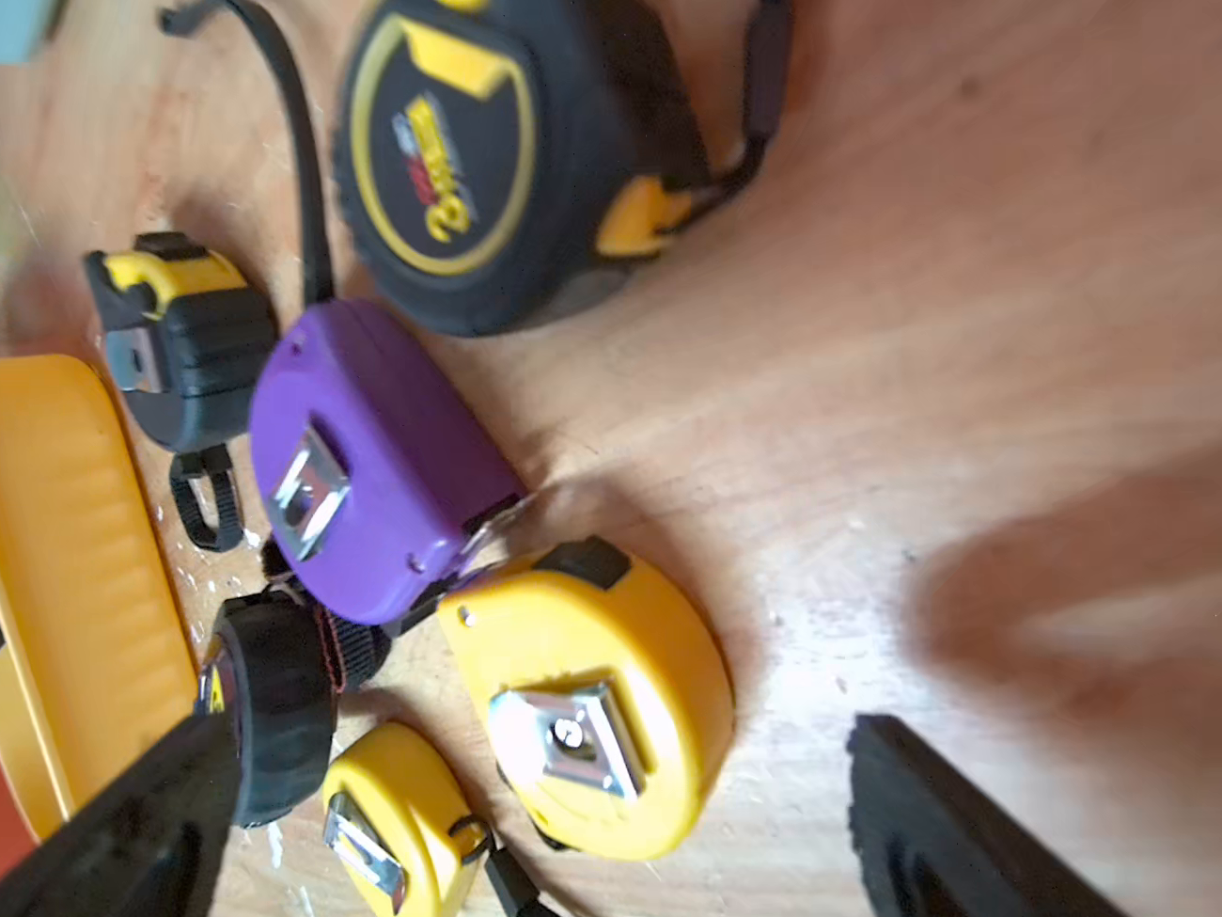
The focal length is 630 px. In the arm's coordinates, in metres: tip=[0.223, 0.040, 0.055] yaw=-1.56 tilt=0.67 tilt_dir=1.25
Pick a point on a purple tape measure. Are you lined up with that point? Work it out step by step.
Purple tape measure: at (371, 461)
Going straight down, the gripper lands at: (652, 649)
Error right in the image ~ -0.067 m
Error up in the image ~ 0.023 m
Image right, in the arm's axes = (cos(yaw), sin(yaw)) = (cos(-1.56), sin(-1.56)) = (0.011, -1.000)
Image up, in the arm's axes = (-sin(yaw), cos(yaw)) = (1.000, 0.011)
Move = error right * image right + error up * image up = -0.067 * (0.011, -1.000) + 0.023 * (1.000, 0.011) = (0.022, 0.067) m
Goal = tip + move = (0.223, 0.040) + (0.022, 0.067) = (0.245, 0.107) m
Distance to move = sqrt(0.022**2 + 0.067**2) = 0.071 m
Lined up (within 0.02 m)? 0.071 >= 0.02, so no
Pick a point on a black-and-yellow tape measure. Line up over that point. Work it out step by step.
Black-and-yellow tape measure: at (468, 136)
Going straight down, the gripper lands at: (652, 649)
Error right in the image ~ -0.025 m
Error up in the image ~ 0.084 m
Image right, in the arm's axes = (cos(yaw), sin(yaw)) = (cos(-1.56), sin(-1.56)) = (0.011, -1.000)
Image up, in the arm's axes = (-sin(yaw), cos(yaw)) = (1.000, 0.011)
Move = error right * image right + error up * image up = -0.025 * (0.011, -1.000) + 0.084 * (1.000, 0.011) = (0.084, 0.026) m
Goal = tip + move = (0.223, 0.040) + (0.084, 0.026) = (0.307, 0.066) m
Distance to move = sqrt(0.084**2 + 0.026**2) = 0.088 m
Lined up before moving (within 0.02 m)? 0.088 >= 0.02, so no
